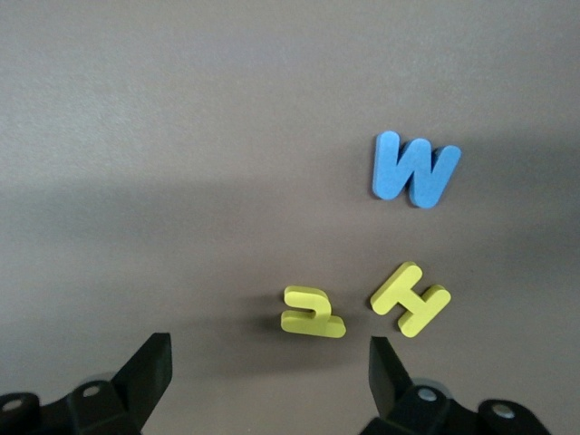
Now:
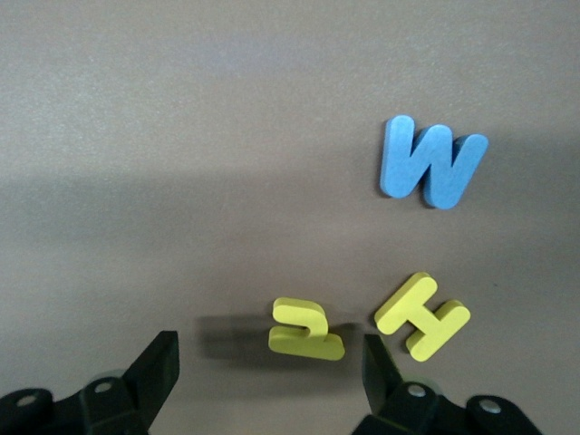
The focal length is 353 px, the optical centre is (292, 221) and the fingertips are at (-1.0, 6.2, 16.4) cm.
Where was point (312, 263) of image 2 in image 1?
[316, 255]
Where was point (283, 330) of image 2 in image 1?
[293, 313]
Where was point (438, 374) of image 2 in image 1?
[425, 348]
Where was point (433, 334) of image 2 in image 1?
[420, 314]
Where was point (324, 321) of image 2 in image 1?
[328, 304]
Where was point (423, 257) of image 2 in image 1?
[410, 249]
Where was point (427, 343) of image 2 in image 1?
[415, 321]
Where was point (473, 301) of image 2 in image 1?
[453, 285]
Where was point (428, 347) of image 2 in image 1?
[416, 325]
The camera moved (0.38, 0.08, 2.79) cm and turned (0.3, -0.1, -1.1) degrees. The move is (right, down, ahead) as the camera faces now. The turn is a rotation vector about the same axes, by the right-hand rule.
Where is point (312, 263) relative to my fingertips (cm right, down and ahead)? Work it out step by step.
Match in image 1: (316, 255)
Lens distortion: small
Corrected for the turn = (316, 255) rotated by (-0.3, 0.1, 1.1) degrees = (316, 257)
Shift in y = 257 - 263 = -6 px, too small to triangulate
Estimated depth ≈ 15.3 cm
Right of the camera = (x - centre x) * depth / focal length = (312 - 292) * 15.3 / 353 = 0.9 cm
Down from the camera = (y - centre y) * depth / focal length = (263 - 221) * 15.3 / 353 = 1.8 cm
From the fingertips = (right, down, depth) - fingertips = (0.9, 1.8, 15.3) - (-1.0, 6.2, 16.4) = (1.9, -4.4, -1.1) cm
Between the fingers? no
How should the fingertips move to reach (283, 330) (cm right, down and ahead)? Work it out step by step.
Match in image 1: (293, 313)
Lens distortion: small
Corrected for the turn = (293, 313) rotated by (-0.3, 0.1, 1.1) degrees = (292, 315)
Shift in y = 315 - 330 = -15 px
Pixels from centre = 315 - 221 = 94 px
Depth = (focal length * move down - pixels from centre * move ahead) / shift = (353 * 0.08 - 94 * 2.79) / (-15) = (28.24 - 262.26) / (-15) = -234.02 / (-15) = 15.6 cm
Right of the camera = (x - centre x) * depth / focal length = (283 - 292) * 15.6 / 353 = -0.4 cm
Down from the camera = (y - centre y) * depth / focal length = (330 - 221) * 15.6 / 353 = 4.8 cm
From the fingertips = (right, down, depth) - fingertips = (-0.4, 4.8, 15.6) - (-1.0, 6.2, 16.4) = (0.6, -1.4, -0.8) cm
Between the fingers? maybe
